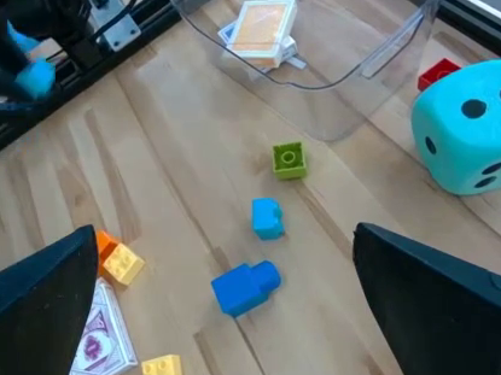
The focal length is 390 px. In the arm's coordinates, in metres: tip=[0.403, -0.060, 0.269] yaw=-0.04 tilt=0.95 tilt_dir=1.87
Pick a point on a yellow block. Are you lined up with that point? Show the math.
Yellow block: pixel (161, 369)
Spot straight below the gripper: (351, 351)
Error right in the image ≈ -0.165 m
Error up in the image ≈ -0.011 m
Image right, in the arm's axes = (cos(yaw), sin(yaw)) = (cos(-0.04), sin(-0.04)) = (0.999, -0.040)
Image up, in the arm's axes = (-sin(yaw), cos(yaw)) = (0.040, 0.999)
Move = error right × image right + error up × image up = -0.165 × (0.999, -0.040) + (-0.011) × (0.040, 0.999) = (-0.165, -0.004) m
Target = tip + move = (0.403, -0.060) + (-0.165, -0.004) = (0.238, -0.064) m
Length of the move = √((-0.165)² + (-0.004)²) = 0.165 m
Lined up (within 0.02 m)? 0.165 ≥ 0.02, so no
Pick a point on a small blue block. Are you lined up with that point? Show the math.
Small blue block: pixel (244, 286)
Spot straight below the gripper: (351, 351)
Error right in the image ≈ -0.077 m
Error up in the image ≈ 0.054 m
Image right, in the arm's axes = (cos(yaw), sin(yaw)) = (cos(-0.04), sin(-0.04)) = (0.999, -0.040)
Image up, in the arm's axes = (-sin(yaw), cos(yaw)) = (0.040, 0.999)
Move = error right × image right + error up × image up = -0.077 × (0.999, -0.040) + 0.054 × (0.040, 0.999) = (-0.075, 0.057) m
Target = tip + move = (0.403, -0.060) + (-0.075, 0.057) = (0.328, -0.003) m
Length of the move = √((-0.075)² + 0.057²) = 0.094 m
Lined up (within 0.02 m)? 0.094 ≥ 0.02, so no
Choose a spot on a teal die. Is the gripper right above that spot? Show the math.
Teal die: pixel (491, 122)
Spot straight below the gripper: (351, 351)
Error right in the image ≈ 0.132 m
Error up in the image ≈ 0.140 m
Image right, in the arm's axes = (cos(yaw), sin(yaw)) = (cos(-0.04), sin(-0.04)) = (0.999, -0.040)
Image up, in the arm's axes = (-sin(yaw), cos(yaw)) = (0.040, 0.999)
Move = error right × image right + error up × image up = 0.132 × (0.999, -0.040) + 0.140 × (0.040, 0.999) = (0.137, 0.135) m
Target = tip + move = (0.403, -0.060) + (0.137, 0.135) = (0.540, 0.075) m
Length of the move = √(0.137² + 0.135²) = 0.192 m
Lined up (within 0.02 m)? 0.192 ≥ 0.02, so no
